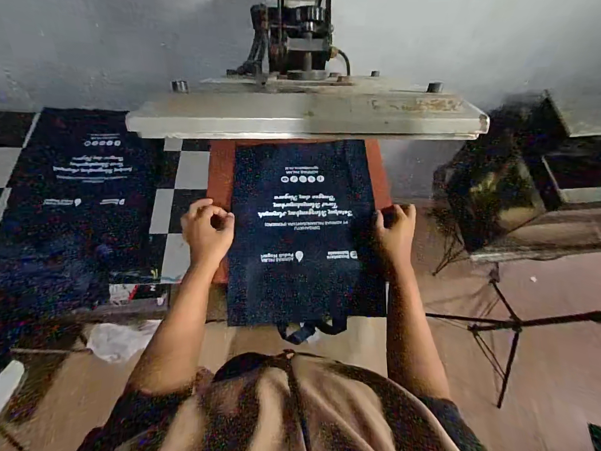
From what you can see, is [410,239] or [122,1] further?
[122,1]

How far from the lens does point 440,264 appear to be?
5.618 feet

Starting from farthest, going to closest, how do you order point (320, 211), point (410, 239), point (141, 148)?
point (141, 148) > point (320, 211) > point (410, 239)

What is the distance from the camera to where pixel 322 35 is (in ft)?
1.519

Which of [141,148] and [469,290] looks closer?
[141,148]

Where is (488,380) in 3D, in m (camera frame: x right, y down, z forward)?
(0.914, 0.754, 1.396)

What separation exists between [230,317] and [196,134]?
0.333 m

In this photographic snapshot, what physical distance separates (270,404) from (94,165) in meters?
0.784

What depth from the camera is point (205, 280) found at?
1.637ft

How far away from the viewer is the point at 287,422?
0.881 ft

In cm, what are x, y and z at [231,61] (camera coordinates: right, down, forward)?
(-19.0, -44.8, 78.4)

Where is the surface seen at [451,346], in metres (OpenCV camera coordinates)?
(0.820, 0.660, 1.558)

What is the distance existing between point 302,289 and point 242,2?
2.304 ft

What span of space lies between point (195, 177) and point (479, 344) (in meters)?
1.519

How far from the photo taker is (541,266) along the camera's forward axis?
4.207ft

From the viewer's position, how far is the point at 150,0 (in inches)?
25.40

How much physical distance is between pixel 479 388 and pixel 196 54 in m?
1.849

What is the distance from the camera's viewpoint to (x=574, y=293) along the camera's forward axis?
110.1 cm

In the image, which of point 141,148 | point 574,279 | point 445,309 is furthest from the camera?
point 445,309

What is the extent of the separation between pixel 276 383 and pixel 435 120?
0.340 m

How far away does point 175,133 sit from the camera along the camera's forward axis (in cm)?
31.3

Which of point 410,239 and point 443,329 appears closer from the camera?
point 410,239

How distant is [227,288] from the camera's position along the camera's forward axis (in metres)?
0.529
